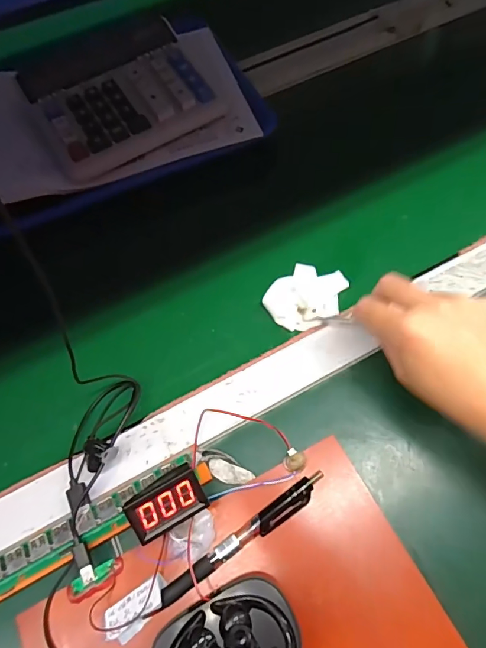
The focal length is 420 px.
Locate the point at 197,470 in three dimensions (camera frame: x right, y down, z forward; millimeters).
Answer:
(-34, 112, 321)

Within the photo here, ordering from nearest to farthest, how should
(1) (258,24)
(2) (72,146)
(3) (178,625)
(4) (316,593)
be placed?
(3) (178,625) < (4) (316,593) < (2) (72,146) < (1) (258,24)

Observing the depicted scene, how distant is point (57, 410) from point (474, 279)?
406mm

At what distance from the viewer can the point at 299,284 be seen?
0.387 metres

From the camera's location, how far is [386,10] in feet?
1.859

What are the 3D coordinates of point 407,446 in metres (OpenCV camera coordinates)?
(0.128, 0.095, 0.326)

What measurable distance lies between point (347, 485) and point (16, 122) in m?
0.469

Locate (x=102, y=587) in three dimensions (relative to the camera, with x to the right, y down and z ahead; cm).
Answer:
(-9.6, 18.1, 28.9)

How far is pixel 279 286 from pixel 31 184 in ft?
0.858

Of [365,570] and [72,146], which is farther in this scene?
[72,146]

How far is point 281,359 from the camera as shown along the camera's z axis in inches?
14.56

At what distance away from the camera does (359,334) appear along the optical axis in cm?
36.6

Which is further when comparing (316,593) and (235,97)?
(235,97)

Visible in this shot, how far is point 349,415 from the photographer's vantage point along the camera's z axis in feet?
1.132

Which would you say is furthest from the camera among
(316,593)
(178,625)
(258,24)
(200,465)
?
(258,24)

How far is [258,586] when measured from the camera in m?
0.261

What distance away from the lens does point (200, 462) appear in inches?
12.76

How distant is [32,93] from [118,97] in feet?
0.299

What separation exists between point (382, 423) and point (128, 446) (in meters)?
0.206

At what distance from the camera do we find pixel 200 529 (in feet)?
0.977

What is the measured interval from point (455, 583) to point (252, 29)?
2.267 ft

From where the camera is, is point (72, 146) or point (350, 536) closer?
point (350, 536)

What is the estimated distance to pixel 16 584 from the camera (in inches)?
11.61
